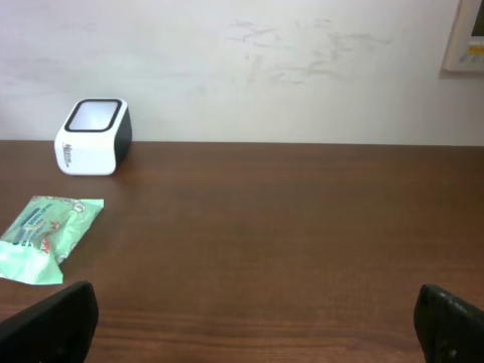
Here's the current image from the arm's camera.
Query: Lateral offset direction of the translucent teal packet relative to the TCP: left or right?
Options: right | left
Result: left
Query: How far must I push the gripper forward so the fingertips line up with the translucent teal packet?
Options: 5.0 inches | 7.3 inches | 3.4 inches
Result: 7.3 inches
